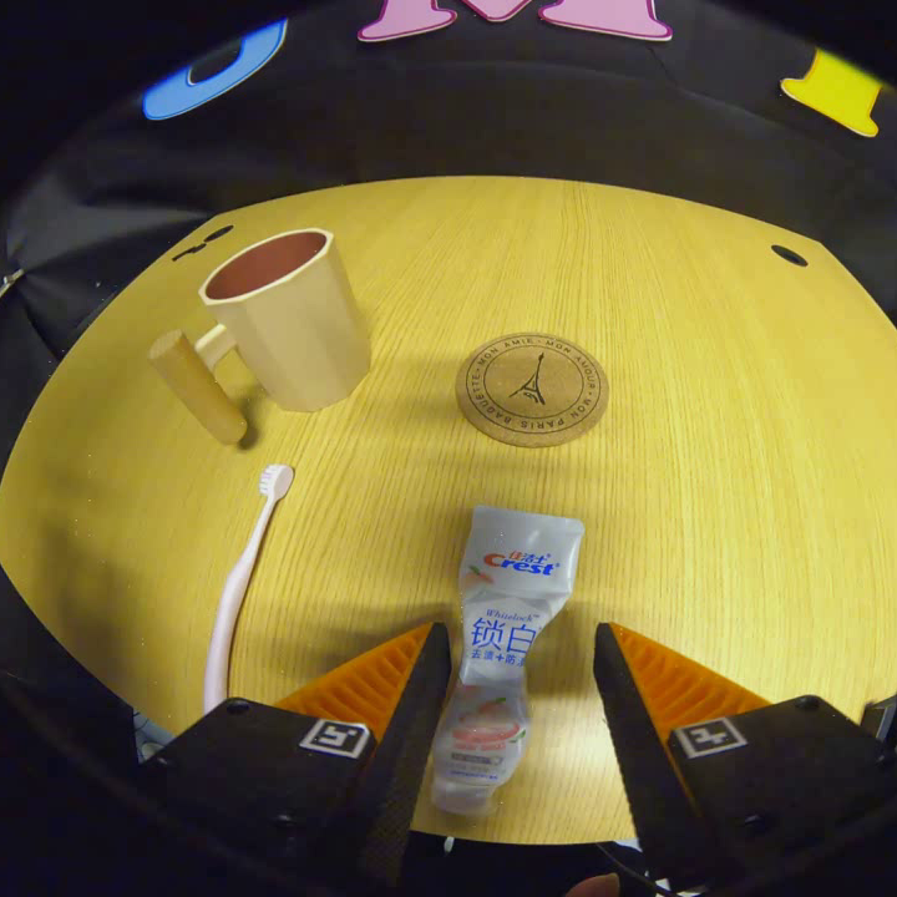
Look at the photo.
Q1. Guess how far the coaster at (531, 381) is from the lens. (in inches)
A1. The depth is 9.6 inches.

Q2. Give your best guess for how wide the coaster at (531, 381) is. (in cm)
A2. roughly 9.4 centimetres

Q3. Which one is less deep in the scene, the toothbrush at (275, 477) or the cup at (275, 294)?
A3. The cup sits closer.

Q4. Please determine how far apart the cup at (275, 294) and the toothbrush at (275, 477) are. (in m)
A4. 0.112 metres or so.

